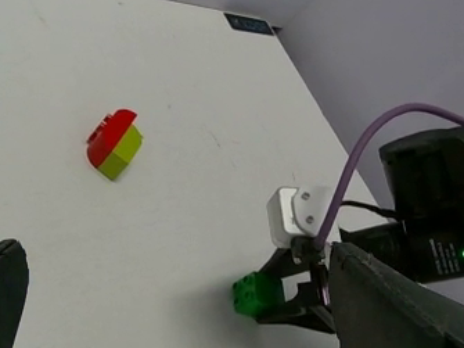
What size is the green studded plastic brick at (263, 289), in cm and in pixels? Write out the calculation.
Actual size ≈ 5.1 cm
Edge pixels: (234, 305), (280, 280)
Size in the image = sqrt((280 - 234)^2 + (305 - 280)^2) = 52 px
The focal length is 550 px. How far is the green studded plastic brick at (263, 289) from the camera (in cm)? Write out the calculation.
Depth = focal length * actual size / size in the image = 550 * 5.1 / 52 = 53.9 cm
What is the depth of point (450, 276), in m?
0.419
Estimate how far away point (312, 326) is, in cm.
50.7
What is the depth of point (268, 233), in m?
0.620
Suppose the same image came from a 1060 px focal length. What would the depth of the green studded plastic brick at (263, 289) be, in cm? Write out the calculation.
Depth = focal length * actual size / size in the image = 1060 * 5.1 / 52 = 104.0 cm
